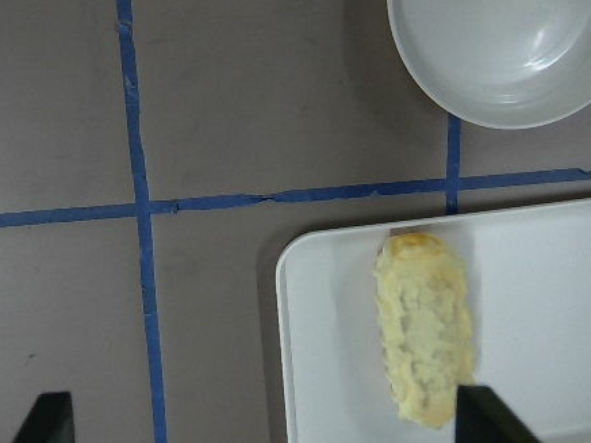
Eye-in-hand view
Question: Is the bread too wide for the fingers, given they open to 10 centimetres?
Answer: no

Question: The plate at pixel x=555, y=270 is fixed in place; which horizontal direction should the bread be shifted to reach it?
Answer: right

